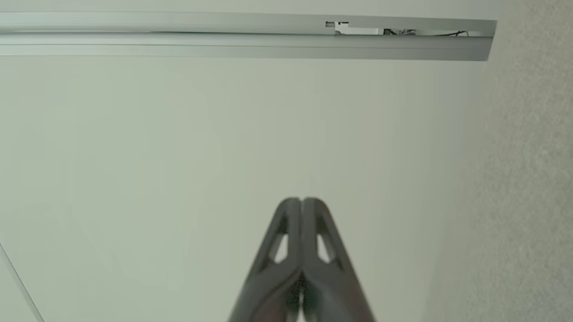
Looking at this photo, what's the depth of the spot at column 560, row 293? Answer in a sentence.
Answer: From the viewpoint of this photo, the spot at column 560, row 293 is 20.8 centimetres away.
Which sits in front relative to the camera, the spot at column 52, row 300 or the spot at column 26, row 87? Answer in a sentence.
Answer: Between the spot at column 52, row 300 and the spot at column 26, row 87, the one that comes first in depth is the spot at column 26, row 87.
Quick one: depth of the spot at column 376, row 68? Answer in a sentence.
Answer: Relative to the camera, the spot at column 376, row 68 sits at a depth of 67.4 centimetres.
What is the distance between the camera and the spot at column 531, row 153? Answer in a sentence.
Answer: The range from the camera to the spot at column 531, row 153 is 25.3 centimetres.
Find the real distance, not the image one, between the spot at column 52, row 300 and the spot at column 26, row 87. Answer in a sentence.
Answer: The distance separating the spot at column 52, row 300 and the spot at column 26, row 87 is roughly 59.1 centimetres.
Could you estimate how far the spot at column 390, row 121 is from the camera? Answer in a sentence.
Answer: The distance from the camera to the spot at column 390, row 121 is 71.7 centimetres.
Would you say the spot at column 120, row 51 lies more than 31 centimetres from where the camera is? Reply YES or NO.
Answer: YES
